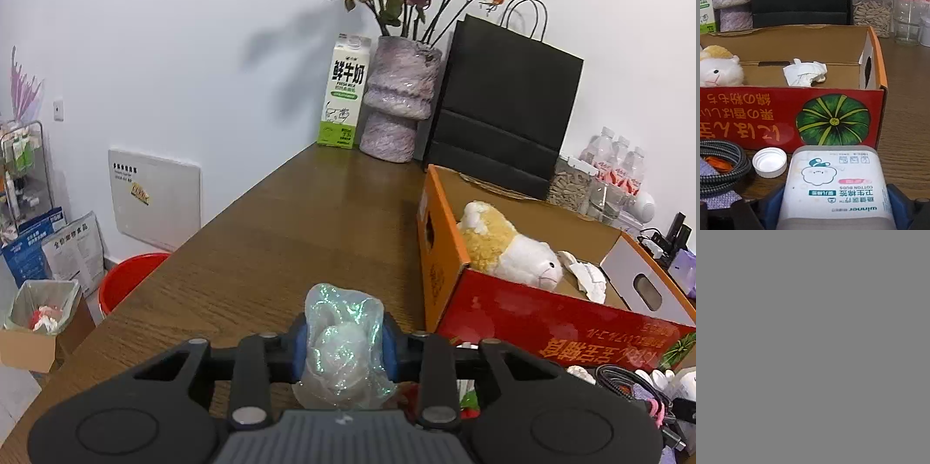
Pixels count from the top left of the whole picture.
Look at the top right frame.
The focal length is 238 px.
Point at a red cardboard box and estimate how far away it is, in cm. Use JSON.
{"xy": [747, 119], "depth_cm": 19.5}
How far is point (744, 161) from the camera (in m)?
0.18
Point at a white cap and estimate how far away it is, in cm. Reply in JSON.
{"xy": [769, 162], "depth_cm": 19.7}
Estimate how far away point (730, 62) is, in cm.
29.3
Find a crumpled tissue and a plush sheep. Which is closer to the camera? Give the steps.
Crumpled tissue: at (804, 72), depth ≈ 31.4 cm
Plush sheep: at (710, 68), depth ≈ 27.8 cm
Compare the depths: 27.8 < 31.4
Answer: plush sheep
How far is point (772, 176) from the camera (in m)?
0.19
